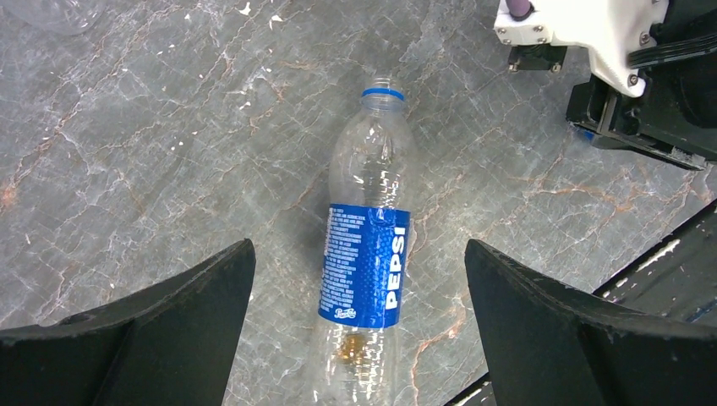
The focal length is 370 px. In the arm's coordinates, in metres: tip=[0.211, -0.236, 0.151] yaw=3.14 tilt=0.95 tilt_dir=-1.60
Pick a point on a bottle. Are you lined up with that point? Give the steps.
Bottle: pixel (372, 171)
Going straight down, the gripper lands at: (355, 242)
Error right in the picture ≈ 0.012 m
Error up in the picture ≈ 0.047 m
Picture right, in the arm's axes = (cos(yaw), sin(yaw)) = (cos(3.14), sin(3.14)) = (-1.000, 0.002)
Picture up, in the arm's axes = (-sin(yaw), cos(yaw)) = (-0.002, -1.000)
Move = error right × picture right + error up × picture up = 0.012 × (-1.000, 0.002) + 0.047 × (-0.002, -1.000) = (-0.012, -0.047) m
New position = tip + move = (0.211, -0.236) + (-0.012, -0.047) = (0.199, -0.283) m
Length of the move = √((-0.012)² + (-0.047)²) = 0.049 m
Lined up (within 0.02 m)? 0.049 ≥ 0.02, so no
